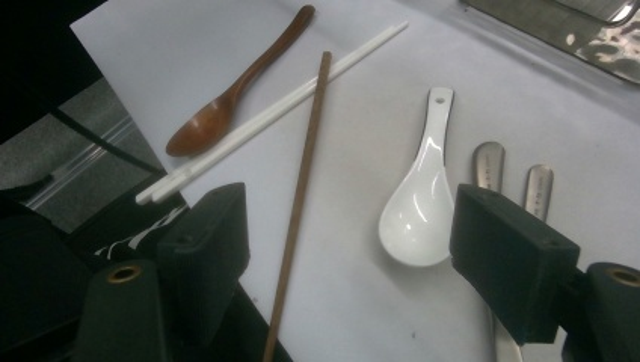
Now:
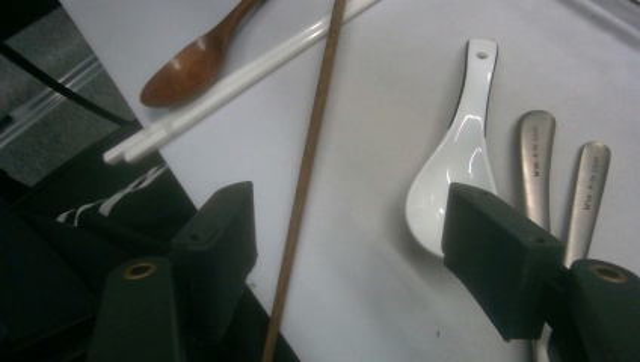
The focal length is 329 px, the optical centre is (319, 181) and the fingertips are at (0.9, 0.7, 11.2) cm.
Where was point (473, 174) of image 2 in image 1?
[435, 196]
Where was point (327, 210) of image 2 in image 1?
[316, 234]
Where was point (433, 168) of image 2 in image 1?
[402, 193]
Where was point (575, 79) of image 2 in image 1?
[521, 114]
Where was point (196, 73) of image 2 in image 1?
[211, 128]
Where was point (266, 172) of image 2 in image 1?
[266, 205]
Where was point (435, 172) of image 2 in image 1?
[404, 196]
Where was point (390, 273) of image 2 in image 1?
[370, 285]
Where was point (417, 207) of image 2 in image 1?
[388, 225]
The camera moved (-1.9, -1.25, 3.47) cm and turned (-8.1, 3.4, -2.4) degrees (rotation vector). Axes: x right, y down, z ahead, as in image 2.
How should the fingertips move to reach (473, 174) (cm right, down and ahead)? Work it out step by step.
Match in image 1: (435, 196)
Lens distortion: small
With the camera's turn undone = (435, 196) rotated by (8.1, -3.4, 2.4) degrees = (414, 154)
Parallax in x = 414 − 473 = -59 px
Pixels from centre = 414 − 319 = 95 px
Depth = (focal length × move right − pixels from centre × move ahead) ÷ parallax = (329 × (-1.9) − 95 × 3.47) ÷ (-59) = (-625.1 − 329.65) ÷ (-59) = -954.75 ÷ (-59) = 16.2 cm
Right of the camera = (x − centre x) × depth ÷ focal length = (473 − 319) × 16.2 ÷ 329 = 7.6 cm
Down from the camera = (y − centre y) × depth ÷ focal length = (174 − 181) × 16.2 ÷ 329 = -0.3 cm
From the fingertips = (right, down, depth) − fingertips = (7.6, -0.3, 16.2) − (0.9, 0.7, 11.2) = (6.7, -1.0, 5.0) cm
Would closing now pinch that exact spot? no
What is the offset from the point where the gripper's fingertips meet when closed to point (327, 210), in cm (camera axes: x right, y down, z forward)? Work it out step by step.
Match in image 1: (316, 234)
Lens distortion: small
With the camera's turn undone = (316, 234) rotated by (8.1, -3.4, 2.4) degrees = (295, 187)
Parallax in x = 295 − 327 = -32 px
Pixels from centre = 295 − 319 = -24 px
Depth = (focal length × move right − pixels from centre × move ahead) ÷ parallax = (329 × (-1.9) − (-24) × 3.47) ÷ (-32) = (-625.1 − (-83.28)) ÷ (-32) = -541.82 ÷ (-32) = 16.9 cm
Right of the camera = (x − centre x) × depth ÷ focal length = (327 − 319) × 16.9 ÷ 329 = 0.4 cm
Down from the camera = (y − centre y) × depth ÷ focal length = (210 − 181) × 16.9 ÷ 329 = 1.5 cm
From the fingertips = (right, down, depth) − fingertips = (0.4, 1.5, 16.9) − (0.9, 0.7, 11.2) = (-0.5, 0.8, 5.7) cm
Would closing now pinch that exact spot? no
